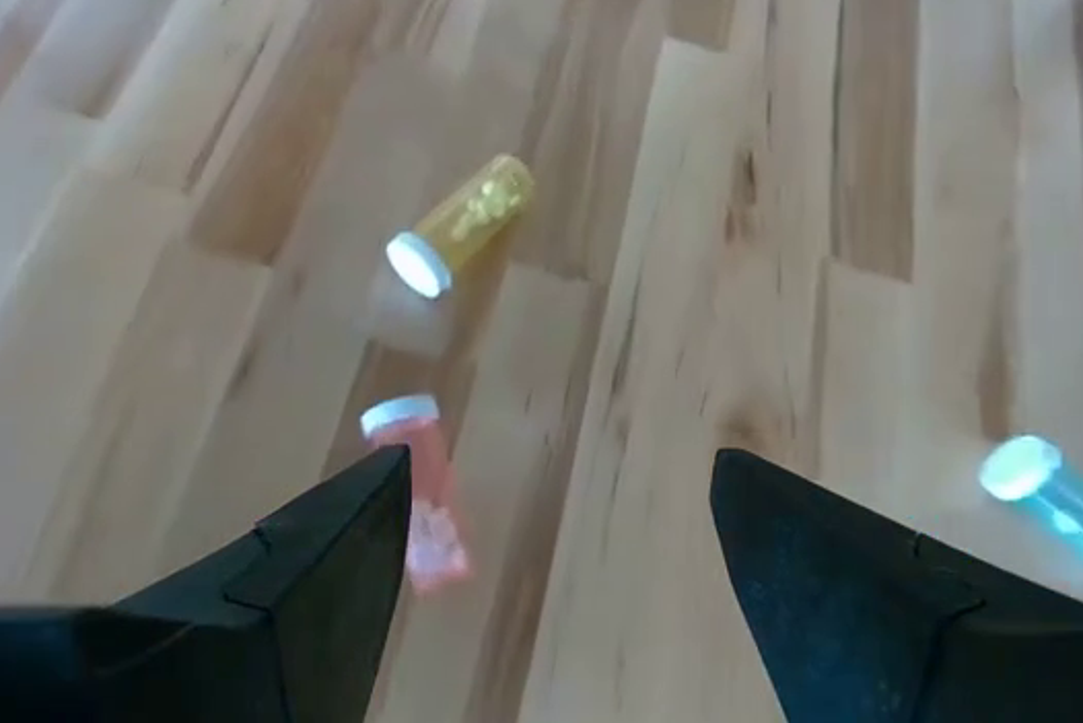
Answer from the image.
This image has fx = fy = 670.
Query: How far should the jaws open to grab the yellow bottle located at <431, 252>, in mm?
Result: 22 mm
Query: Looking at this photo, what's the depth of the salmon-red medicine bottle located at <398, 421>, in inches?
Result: 9.6 in
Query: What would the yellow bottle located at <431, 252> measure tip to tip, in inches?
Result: 2.7 in
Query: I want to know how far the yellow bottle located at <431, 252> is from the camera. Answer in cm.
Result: 24.8 cm
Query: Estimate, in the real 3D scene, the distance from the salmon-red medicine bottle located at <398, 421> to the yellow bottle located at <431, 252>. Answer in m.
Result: 0.063 m
